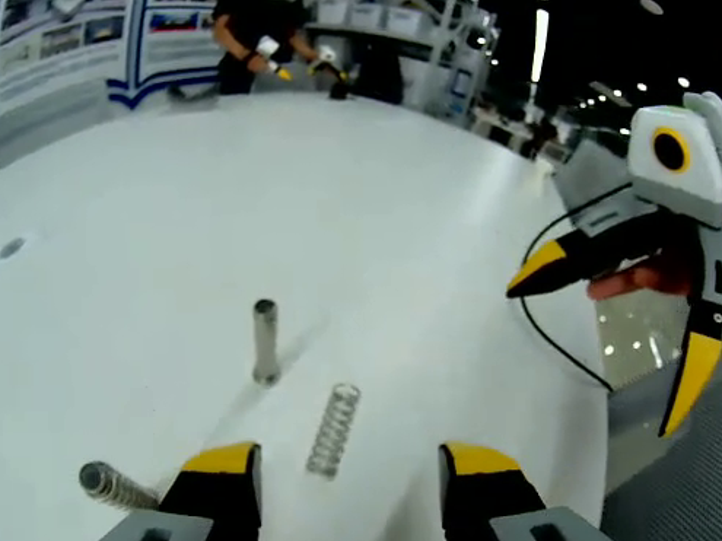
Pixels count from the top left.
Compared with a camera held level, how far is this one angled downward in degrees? 37
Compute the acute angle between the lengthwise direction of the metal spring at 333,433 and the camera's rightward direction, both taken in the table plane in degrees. 77
